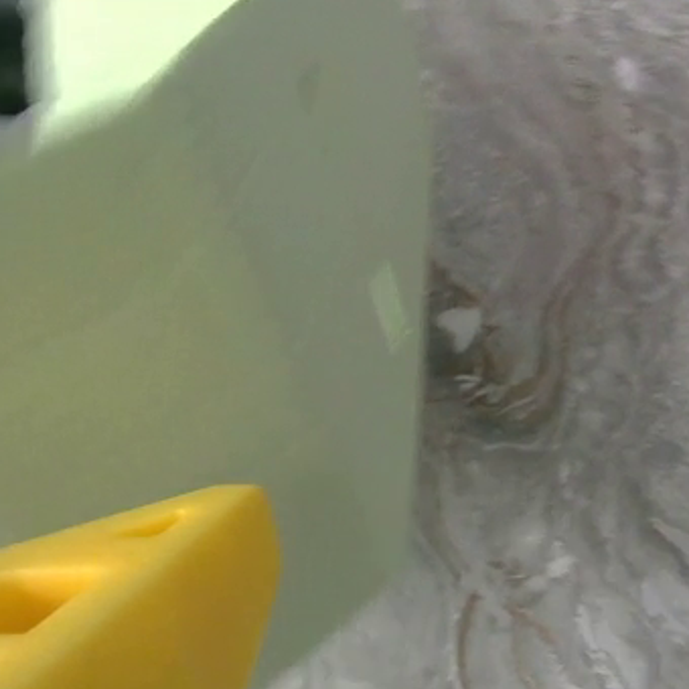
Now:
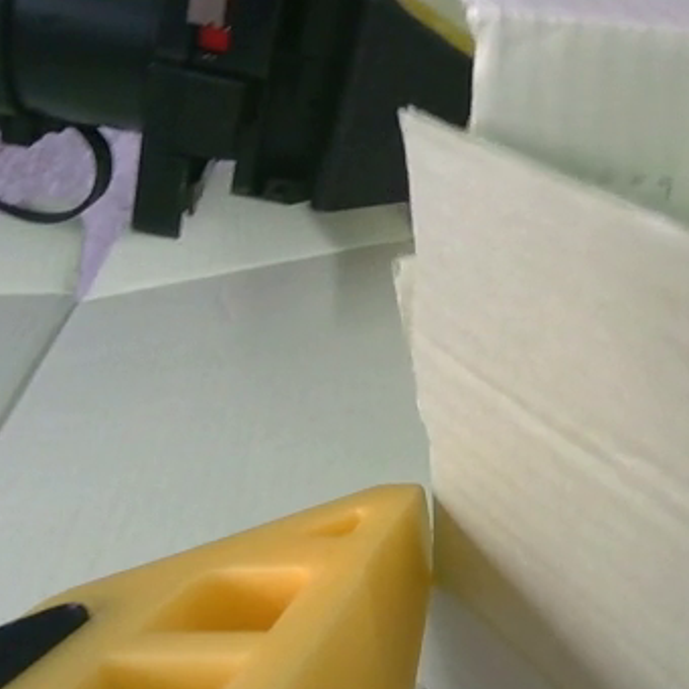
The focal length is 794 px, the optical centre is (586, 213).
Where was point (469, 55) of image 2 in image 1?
out of view
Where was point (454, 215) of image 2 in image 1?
moved
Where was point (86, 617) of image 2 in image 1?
on the gripper
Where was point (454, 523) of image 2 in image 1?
moved
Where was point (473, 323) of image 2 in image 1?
moved
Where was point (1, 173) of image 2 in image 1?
out of view
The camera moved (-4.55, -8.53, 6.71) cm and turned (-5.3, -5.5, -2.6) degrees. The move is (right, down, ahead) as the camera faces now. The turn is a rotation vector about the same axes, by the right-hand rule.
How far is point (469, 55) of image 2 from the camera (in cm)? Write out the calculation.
In image 1: out of view, so can't triangulate
Depth: about 19.8 cm
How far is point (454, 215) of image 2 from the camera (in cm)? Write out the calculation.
In image 1: it moved, so can't triangulate
Depth: about 7.0 cm
